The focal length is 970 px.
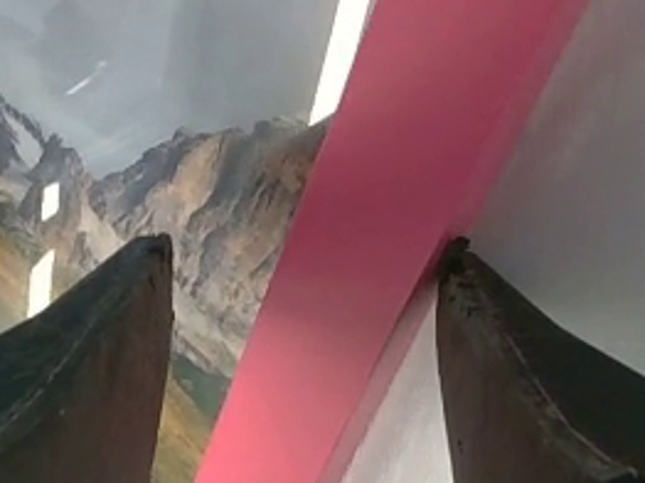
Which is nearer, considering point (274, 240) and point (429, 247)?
point (429, 247)

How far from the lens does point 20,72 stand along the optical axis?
17.3 cm

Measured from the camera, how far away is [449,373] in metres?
0.136

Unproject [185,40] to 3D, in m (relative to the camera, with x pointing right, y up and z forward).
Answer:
(-0.022, 0.032, 0.150)

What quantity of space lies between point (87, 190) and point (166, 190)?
2.0 centimetres

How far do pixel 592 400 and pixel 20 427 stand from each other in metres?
0.050

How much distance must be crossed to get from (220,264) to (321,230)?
0.118ft

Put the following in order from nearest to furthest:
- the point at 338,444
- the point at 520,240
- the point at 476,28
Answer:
1. the point at 476,28
2. the point at 520,240
3. the point at 338,444

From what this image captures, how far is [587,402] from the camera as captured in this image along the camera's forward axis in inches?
3.45

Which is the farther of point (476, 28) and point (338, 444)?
point (338, 444)

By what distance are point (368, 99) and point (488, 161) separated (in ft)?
0.057

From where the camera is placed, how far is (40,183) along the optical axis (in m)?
0.184

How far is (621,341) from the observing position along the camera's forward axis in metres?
0.135

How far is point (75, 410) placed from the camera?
0.309ft

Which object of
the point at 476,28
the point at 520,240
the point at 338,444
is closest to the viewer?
the point at 476,28

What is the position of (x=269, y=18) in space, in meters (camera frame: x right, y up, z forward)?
(-0.008, 0.033, 0.140)

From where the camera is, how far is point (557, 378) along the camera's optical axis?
0.094m

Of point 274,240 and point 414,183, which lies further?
point 274,240

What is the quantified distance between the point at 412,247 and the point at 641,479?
0.070 meters

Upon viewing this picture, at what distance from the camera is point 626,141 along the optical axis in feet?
0.399

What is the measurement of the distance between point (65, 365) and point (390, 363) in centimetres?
6.6

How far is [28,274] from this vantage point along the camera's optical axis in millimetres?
199

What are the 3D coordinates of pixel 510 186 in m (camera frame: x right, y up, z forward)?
(0.026, 0.008, 0.133)
